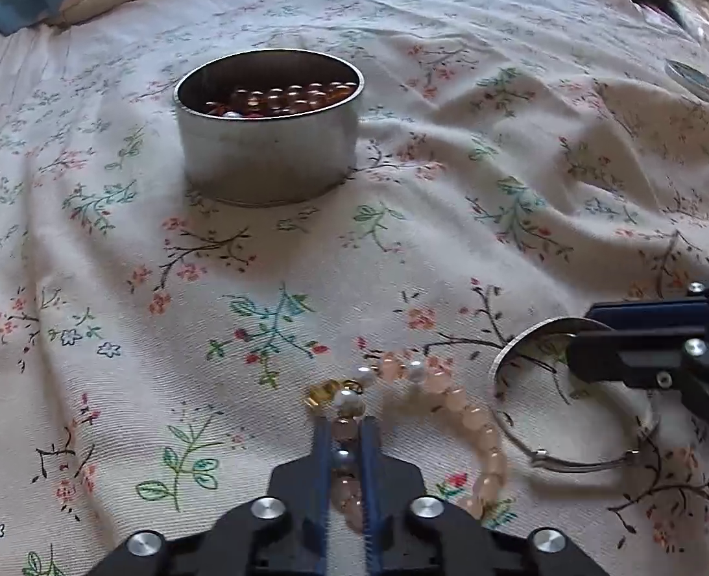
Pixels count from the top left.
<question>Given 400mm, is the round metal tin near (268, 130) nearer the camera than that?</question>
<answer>Yes.</answer>
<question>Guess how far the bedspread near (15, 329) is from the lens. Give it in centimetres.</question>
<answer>The bedspread near (15, 329) sits about 14.9cm away.</answer>
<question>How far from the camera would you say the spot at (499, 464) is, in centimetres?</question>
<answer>Close to 10.8cm.</answer>
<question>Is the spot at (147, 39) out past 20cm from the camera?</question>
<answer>Yes.</answer>
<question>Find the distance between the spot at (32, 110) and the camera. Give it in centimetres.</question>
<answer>It's about 30.6cm away.</answer>
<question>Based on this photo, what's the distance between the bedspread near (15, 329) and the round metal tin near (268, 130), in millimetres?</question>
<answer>It comes to 160mm.</answer>
